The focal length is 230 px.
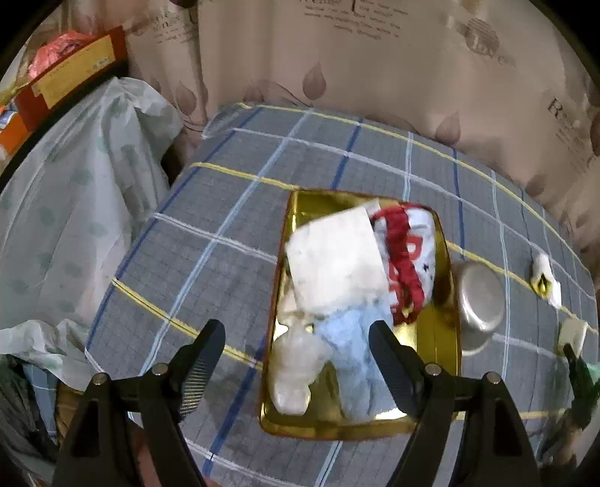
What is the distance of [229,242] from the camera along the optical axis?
260mm

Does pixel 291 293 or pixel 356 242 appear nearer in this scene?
pixel 356 242

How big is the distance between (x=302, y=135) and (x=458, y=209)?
0.292 meters

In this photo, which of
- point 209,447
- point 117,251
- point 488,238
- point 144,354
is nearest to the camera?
point 209,447

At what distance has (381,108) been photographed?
36.4 cm

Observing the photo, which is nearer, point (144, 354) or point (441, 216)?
point (144, 354)

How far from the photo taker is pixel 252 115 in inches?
15.66

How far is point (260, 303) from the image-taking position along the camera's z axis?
0.752 feet

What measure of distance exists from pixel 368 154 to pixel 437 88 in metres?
0.205

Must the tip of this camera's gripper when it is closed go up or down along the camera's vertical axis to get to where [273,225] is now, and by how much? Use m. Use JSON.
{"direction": "up", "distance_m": 0.074}

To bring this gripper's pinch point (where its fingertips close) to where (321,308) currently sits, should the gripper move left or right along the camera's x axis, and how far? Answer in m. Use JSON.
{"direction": "right", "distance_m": 0.020}

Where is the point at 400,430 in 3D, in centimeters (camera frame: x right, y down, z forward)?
(8.5, 14.1, 13.4)

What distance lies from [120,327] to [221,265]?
0.151 meters

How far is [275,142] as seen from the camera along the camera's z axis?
35.2cm

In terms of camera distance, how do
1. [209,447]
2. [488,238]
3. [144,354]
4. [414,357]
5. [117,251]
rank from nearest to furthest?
[414,357] → [209,447] → [144,354] → [488,238] → [117,251]

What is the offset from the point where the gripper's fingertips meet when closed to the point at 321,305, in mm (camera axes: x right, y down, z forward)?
(20, 1, 40)

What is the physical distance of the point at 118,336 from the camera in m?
0.199

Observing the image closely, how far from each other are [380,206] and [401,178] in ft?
0.422

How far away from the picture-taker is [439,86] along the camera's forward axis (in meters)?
0.267

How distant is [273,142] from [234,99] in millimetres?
194

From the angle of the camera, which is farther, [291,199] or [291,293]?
[291,199]

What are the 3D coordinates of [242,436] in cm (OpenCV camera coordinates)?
(-5.0, 16.6, 16.2)

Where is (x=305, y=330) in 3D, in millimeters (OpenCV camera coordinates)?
(8, 60, 183)

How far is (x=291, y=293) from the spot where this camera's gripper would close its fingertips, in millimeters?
72

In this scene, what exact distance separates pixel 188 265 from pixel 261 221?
3.98 inches

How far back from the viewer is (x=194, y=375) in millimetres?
74

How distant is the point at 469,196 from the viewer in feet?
1.031
